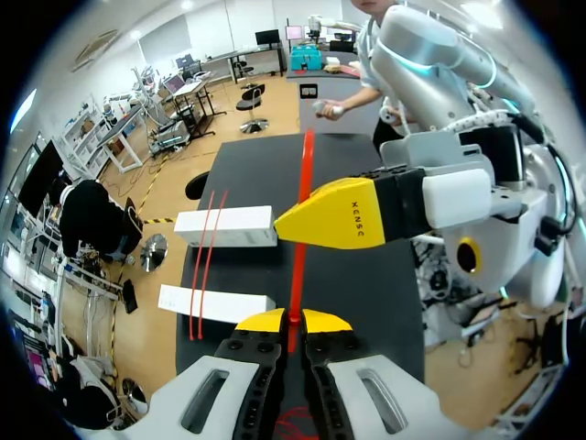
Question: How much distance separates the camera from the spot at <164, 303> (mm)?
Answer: 358

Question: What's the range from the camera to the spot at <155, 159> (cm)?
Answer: 215.4

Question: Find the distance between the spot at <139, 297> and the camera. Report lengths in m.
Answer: 1.215

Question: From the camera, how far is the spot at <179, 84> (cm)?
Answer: 157.4

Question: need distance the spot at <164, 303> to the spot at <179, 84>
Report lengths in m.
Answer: 2.561

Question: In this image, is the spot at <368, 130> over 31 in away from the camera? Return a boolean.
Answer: true

